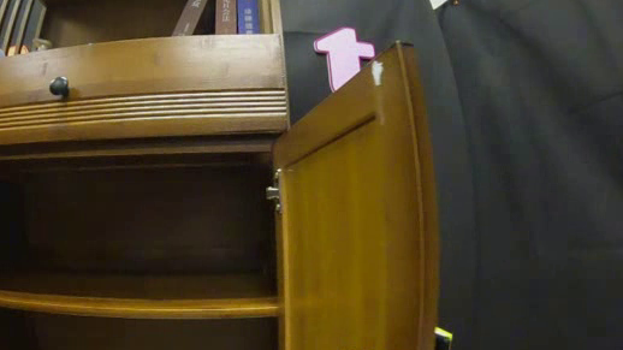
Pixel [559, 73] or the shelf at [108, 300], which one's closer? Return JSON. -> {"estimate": "shelf at [108, 300]"}
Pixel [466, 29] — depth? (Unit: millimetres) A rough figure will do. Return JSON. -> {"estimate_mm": 1232}
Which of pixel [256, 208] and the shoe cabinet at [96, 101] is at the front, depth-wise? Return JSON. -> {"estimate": "shoe cabinet at [96, 101]"}
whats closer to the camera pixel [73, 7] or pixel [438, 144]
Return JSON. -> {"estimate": "pixel [73, 7]"}
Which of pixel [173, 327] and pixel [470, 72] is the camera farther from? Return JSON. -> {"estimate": "pixel [470, 72]"}
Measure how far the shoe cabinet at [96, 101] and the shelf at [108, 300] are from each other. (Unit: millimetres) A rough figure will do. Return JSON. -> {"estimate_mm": 304}
